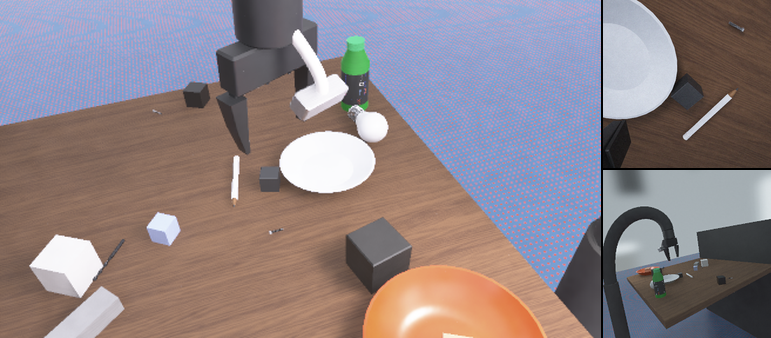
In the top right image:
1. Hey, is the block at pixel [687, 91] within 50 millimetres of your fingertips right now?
No
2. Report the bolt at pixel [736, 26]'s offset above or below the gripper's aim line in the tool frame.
That's 40 millimetres up, gripper frame.
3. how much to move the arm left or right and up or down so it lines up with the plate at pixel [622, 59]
Translate 91 millimetres left and 5 millimetres up.
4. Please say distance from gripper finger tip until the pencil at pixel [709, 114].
About 141 millimetres straight-line.
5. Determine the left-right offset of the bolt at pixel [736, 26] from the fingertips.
From here, 40 millimetres right.
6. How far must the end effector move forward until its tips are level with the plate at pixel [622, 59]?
Around 114 millimetres forward.
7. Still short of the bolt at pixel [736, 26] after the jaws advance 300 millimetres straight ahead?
No
